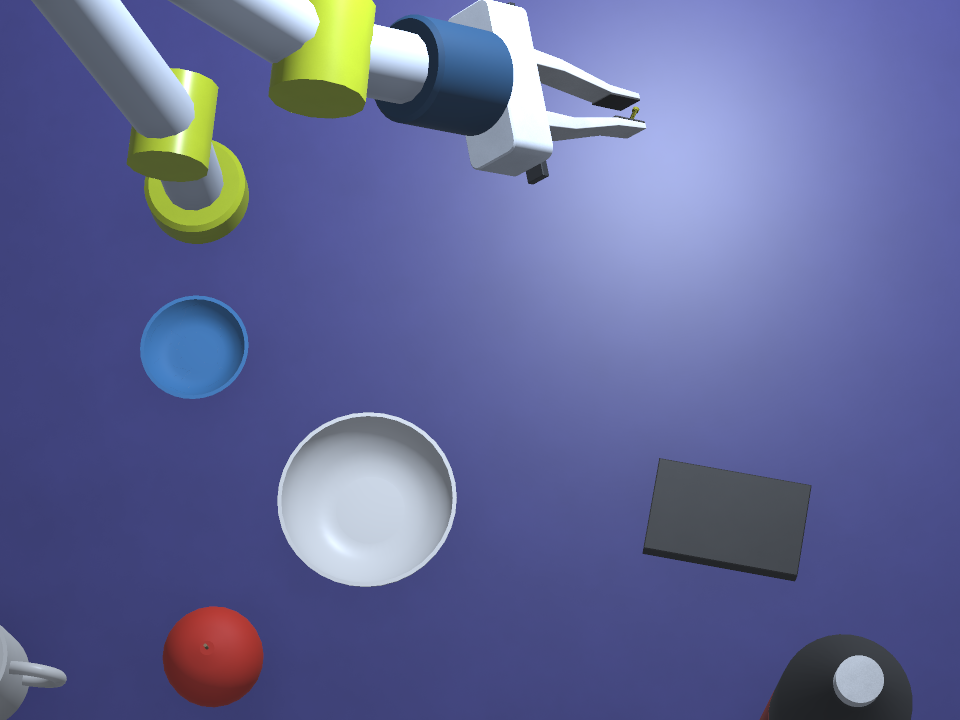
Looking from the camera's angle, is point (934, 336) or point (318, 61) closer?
point (318, 61)

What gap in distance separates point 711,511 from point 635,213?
0.843 feet

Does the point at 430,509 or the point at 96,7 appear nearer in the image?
the point at 96,7

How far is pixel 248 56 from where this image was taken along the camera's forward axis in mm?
2022

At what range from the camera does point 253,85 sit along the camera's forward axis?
2014mm

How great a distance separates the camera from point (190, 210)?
1945 millimetres

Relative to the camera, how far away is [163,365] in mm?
1937

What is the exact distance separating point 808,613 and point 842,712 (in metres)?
0.307

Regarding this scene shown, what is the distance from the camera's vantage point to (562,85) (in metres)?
1.715

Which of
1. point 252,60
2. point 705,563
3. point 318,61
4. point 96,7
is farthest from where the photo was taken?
point 252,60

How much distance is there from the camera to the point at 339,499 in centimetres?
190.3

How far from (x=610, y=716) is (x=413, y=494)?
0.747 feet

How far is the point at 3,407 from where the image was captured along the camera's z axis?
1936 millimetres

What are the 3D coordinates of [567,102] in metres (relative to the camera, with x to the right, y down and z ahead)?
(0.071, -0.209, 2.002)

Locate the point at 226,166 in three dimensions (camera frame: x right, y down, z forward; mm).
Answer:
(-201, -154, 1955)

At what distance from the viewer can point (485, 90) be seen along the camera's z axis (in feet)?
5.260

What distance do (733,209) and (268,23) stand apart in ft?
1.892
